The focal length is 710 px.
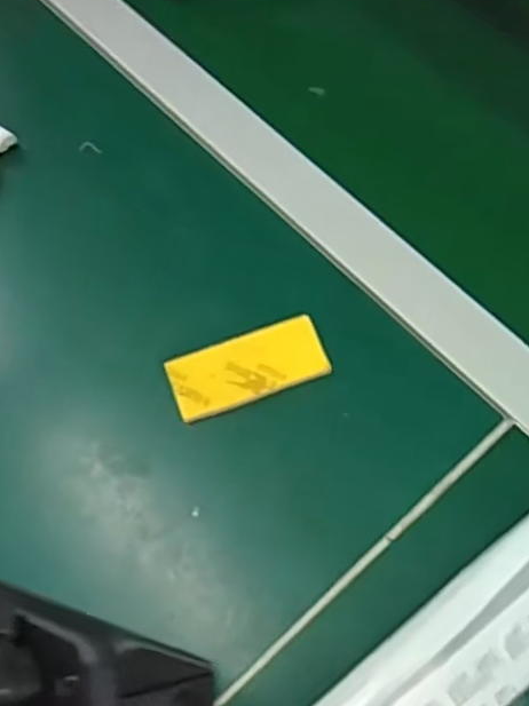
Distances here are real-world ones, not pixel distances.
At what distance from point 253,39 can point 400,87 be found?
12.4 centimetres

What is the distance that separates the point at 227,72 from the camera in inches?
22.14

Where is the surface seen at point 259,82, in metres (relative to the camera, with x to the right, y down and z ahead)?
(-0.004, -0.218, 0.569)

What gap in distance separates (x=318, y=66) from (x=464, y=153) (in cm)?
14.0

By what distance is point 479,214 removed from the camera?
612 millimetres

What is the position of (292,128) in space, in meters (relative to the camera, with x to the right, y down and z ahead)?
(0.023, -0.188, 0.591)

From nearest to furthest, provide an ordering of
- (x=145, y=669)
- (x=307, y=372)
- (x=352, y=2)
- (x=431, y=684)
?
(x=145, y=669) → (x=431, y=684) → (x=307, y=372) → (x=352, y=2)

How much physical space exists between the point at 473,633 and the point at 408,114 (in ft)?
1.369

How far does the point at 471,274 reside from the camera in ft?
2.105

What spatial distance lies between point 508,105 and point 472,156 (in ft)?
0.153

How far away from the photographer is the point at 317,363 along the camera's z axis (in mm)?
398

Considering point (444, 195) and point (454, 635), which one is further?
point (444, 195)

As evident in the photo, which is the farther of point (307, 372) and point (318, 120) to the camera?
point (318, 120)

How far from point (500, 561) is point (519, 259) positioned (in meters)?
0.353

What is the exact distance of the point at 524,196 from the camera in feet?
1.945

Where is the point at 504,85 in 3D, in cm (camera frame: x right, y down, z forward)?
(18.8, -21.1, 56.1)

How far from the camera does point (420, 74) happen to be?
0.570 meters

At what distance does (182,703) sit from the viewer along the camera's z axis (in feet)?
0.395

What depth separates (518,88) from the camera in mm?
559

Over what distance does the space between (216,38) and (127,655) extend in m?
0.527

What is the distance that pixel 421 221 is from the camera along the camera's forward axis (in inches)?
24.62

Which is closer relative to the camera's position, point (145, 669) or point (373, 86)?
point (145, 669)

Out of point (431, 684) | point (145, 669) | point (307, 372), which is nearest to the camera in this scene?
point (145, 669)
